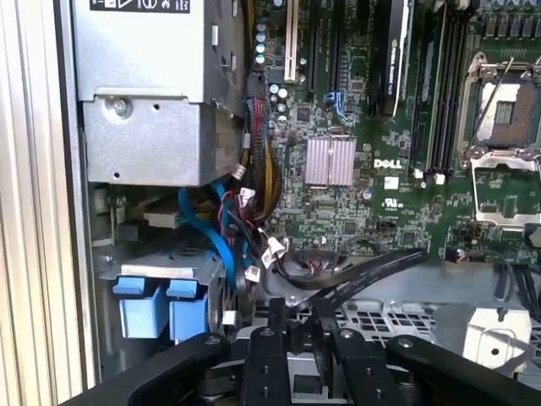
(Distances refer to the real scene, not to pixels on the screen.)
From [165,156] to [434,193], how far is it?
254 mm

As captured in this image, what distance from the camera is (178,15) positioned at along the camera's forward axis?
161 mm

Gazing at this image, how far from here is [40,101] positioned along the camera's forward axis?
0.339 meters

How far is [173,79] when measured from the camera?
0.167m

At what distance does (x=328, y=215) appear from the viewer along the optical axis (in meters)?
0.324

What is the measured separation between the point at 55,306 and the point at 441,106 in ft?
1.491

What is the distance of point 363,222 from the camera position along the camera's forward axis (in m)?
0.325

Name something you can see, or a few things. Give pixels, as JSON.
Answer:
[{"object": "blue cable", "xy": [222, 246]}, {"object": "flat black disk wire", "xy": [372, 266]}]

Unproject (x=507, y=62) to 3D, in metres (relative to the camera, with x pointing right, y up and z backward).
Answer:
(0.206, 0.126, -0.288)

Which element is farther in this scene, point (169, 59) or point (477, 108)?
point (477, 108)

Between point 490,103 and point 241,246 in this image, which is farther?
point 490,103

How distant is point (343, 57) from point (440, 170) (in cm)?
13.3

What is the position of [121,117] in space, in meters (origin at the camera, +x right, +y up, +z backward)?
(-0.078, 0.046, -0.174)

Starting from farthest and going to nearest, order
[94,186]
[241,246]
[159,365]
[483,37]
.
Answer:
[483,37] > [241,246] > [94,186] > [159,365]

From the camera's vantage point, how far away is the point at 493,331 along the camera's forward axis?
25.3 centimetres

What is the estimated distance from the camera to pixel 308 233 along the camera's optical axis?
1.079ft

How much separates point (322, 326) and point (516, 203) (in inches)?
11.35

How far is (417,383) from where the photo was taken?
10.3cm
